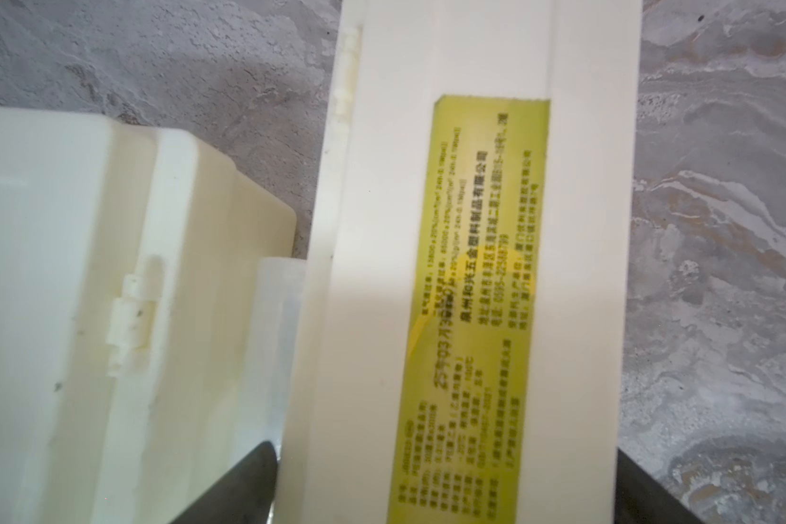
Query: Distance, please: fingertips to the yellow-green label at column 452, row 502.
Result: 20 mm
